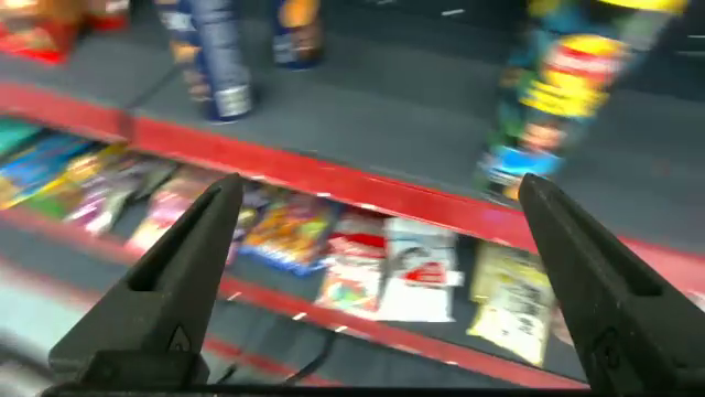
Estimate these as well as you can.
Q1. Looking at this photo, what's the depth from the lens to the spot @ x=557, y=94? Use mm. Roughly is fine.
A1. 272

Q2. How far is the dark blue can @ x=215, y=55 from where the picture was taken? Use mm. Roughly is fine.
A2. 369

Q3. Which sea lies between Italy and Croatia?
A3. The Adriatic Sea lies between Italy and Croatia.

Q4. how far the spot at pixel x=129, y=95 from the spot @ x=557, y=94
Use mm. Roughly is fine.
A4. 509

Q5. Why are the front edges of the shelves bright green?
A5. They aren't green; the front edges of the shelves are red.

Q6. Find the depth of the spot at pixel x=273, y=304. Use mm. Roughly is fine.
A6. 771

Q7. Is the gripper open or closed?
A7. The gripper is open, with its two black fingers spread apart.

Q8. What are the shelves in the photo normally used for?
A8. They are normally used to store or display products.

